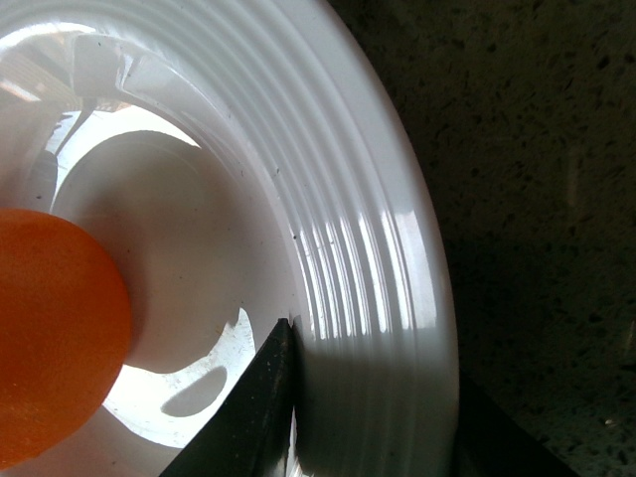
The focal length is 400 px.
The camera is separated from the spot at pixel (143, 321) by 0.13 m.
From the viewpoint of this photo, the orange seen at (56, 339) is 0.10 m away.
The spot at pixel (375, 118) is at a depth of 0.06 m.
